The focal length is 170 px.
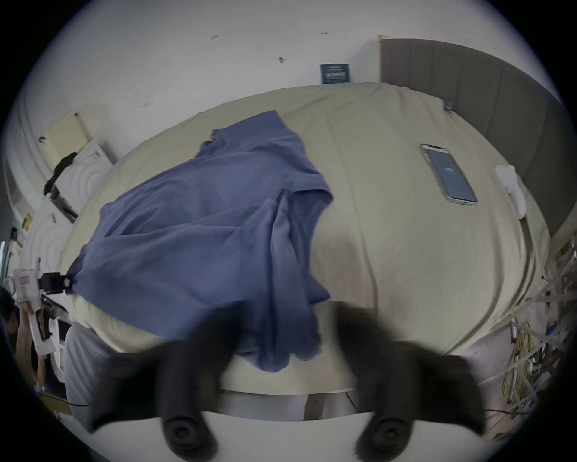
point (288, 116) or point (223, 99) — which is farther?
point (223, 99)

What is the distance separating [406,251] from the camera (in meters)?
0.150

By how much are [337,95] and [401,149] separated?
1.201ft

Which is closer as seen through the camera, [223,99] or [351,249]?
[351,249]

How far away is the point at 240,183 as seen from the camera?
0.848ft

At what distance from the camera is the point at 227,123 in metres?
0.405

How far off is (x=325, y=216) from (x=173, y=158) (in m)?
0.411

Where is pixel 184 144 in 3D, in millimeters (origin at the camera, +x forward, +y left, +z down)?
(384, 293, -245)

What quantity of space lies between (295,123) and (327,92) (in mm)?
313

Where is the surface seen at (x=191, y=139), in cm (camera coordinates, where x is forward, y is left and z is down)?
(39.2, 27.7, -26.2)

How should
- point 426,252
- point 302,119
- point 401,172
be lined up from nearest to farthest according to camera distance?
point 426,252 < point 401,172 < point 302,119

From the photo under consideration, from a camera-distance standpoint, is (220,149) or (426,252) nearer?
(426,252)

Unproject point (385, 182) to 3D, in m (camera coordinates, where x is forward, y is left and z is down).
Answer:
(0.204, -0.132, -0.067)

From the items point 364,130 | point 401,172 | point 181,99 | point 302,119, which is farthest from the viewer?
point 181,99

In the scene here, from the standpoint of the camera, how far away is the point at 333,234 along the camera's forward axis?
173 millimetres

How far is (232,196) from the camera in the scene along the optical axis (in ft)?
0.815

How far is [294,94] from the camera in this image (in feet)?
1.652

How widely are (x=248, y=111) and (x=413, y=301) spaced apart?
0.602 m

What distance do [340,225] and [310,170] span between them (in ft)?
0.357

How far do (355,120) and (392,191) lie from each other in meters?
0.230

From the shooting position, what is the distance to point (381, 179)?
208 millimetres

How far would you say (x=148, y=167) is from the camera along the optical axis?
1.199 ft

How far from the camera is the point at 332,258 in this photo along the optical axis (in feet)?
0.522
